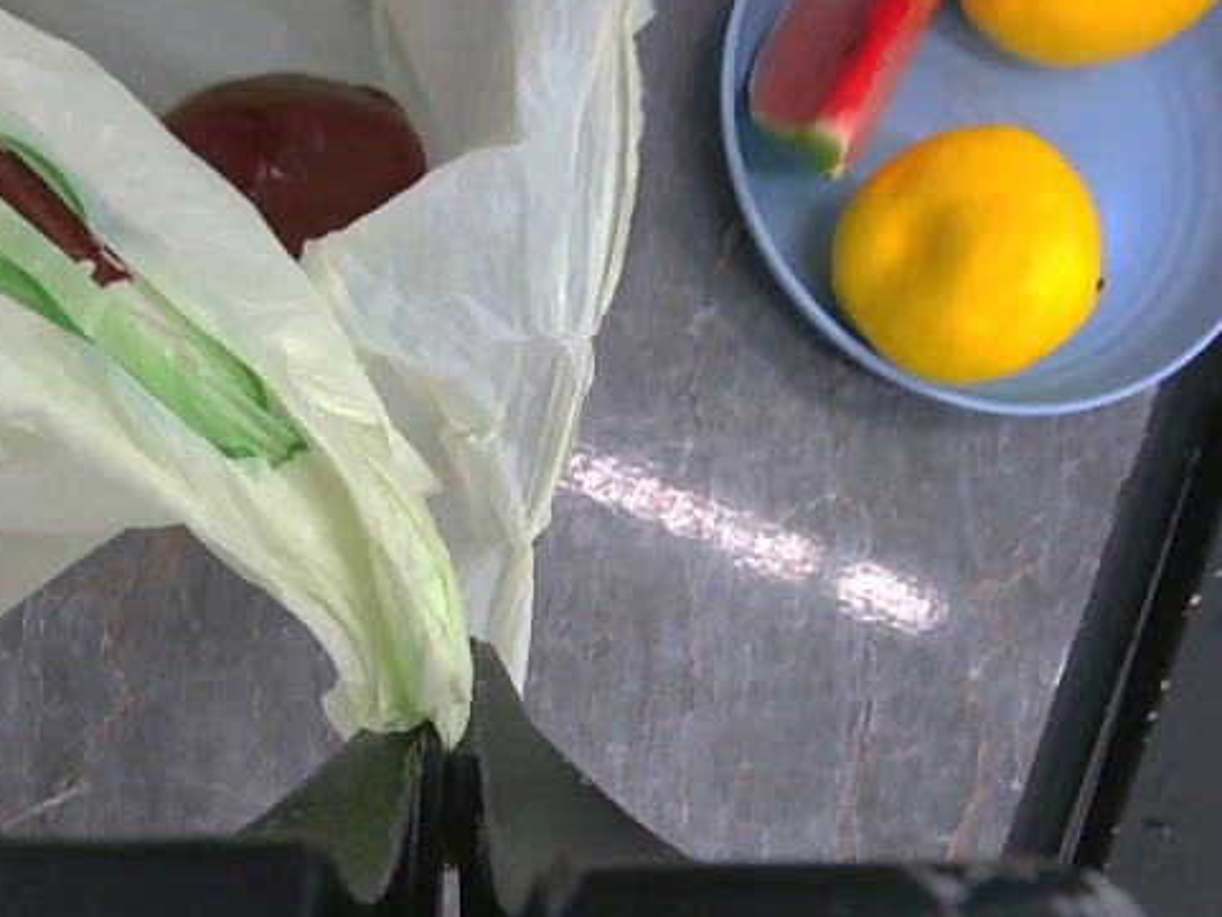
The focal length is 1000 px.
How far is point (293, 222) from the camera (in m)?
0.26
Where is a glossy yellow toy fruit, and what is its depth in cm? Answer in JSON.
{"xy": [966, 247], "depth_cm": 27.4}
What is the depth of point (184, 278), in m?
0.12
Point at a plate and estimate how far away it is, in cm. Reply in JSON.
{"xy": [1157, 130], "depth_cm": 35.0}
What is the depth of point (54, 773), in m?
0.30
